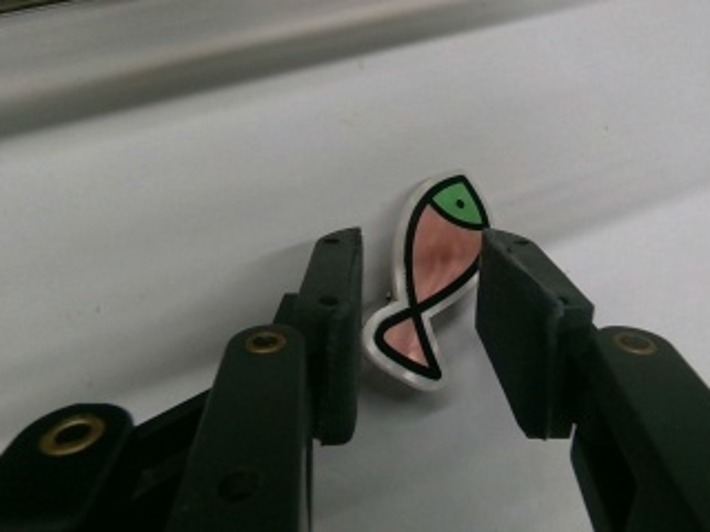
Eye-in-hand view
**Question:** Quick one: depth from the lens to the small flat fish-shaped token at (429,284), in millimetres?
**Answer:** 98mm

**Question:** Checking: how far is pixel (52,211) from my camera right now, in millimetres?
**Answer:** 113mm

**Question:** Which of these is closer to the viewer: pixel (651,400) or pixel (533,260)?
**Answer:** pixel (651,400)

